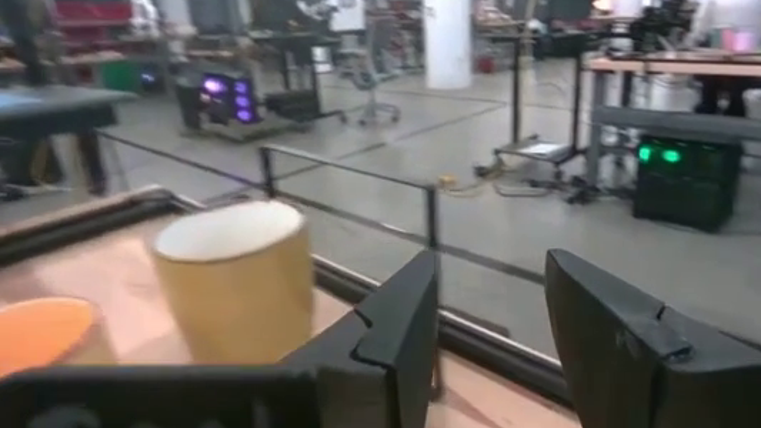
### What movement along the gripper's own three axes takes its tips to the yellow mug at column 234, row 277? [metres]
Left by 0.130 m, down by 0.083 m, forward by 0.129 m

